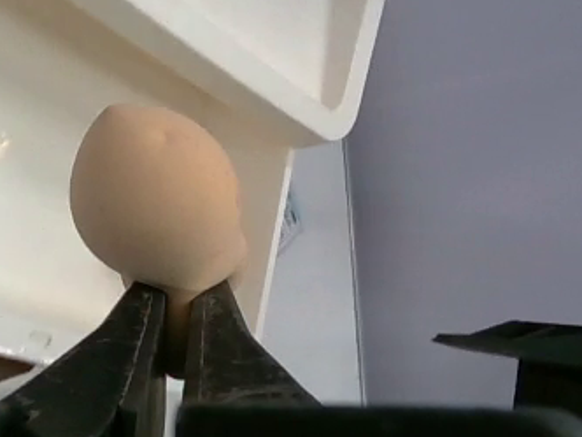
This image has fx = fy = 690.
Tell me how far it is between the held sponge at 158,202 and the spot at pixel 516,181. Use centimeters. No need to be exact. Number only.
73
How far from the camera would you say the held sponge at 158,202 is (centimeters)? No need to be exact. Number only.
13
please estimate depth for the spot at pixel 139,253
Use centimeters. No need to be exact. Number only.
13
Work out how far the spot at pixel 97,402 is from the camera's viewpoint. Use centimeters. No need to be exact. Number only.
8
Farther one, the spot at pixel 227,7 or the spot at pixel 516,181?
spot at pixel 516,181
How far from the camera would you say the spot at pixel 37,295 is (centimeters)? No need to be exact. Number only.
30
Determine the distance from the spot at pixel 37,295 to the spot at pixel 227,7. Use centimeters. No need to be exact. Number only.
15
